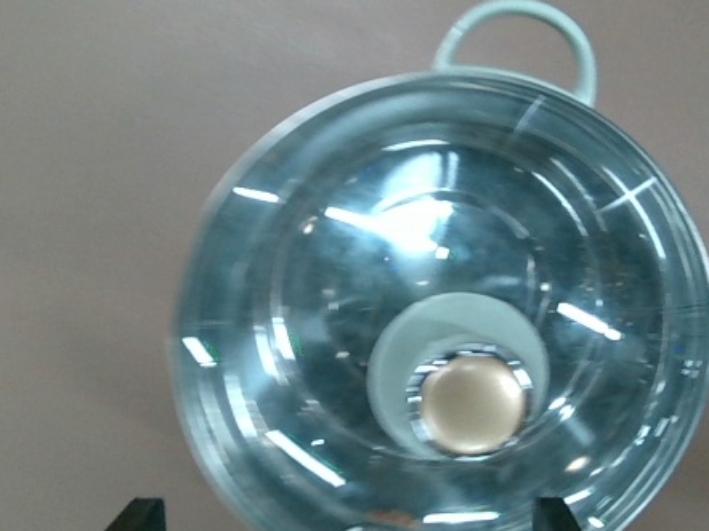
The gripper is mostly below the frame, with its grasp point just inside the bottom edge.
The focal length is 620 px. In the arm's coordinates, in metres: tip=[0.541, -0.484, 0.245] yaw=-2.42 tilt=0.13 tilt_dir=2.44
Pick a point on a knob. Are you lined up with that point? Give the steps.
Knob: pixel (474, 403)
Spot straight below the gripper: (366, 288)
Offset right in the picture ~ 0.041 m
Offset up in the picture ~ 0.007 m (as if seen from straight overhead; perspective puts the point's pixel below the landing spot)
Picture right, in the arm's axes = (cos(yaw), sin(yaw)) = (cos(-2.42), sin(-2.42)) = (-0.751, -0.661)
Picture up, in the arm's axes = (-sin(yaw), cos(yaw)) = (0.661, -0.751)
Move = offset right * picture right + offset up * picture up = 0.041 * (-0.751, -0.661) + 0.007 * (0.661, -0.751) = (-0.026, -0.032) m
New position = tip + move = (0.541, -0.484) + (-0.026, -0.032) = (0.515, -0.516) m
Distance to move = sqrt((-0.026)**2 + (-0.032)**2) = 0.041 m
Lined up (within 0.02 m)? 0.041 >= 0.02, so no
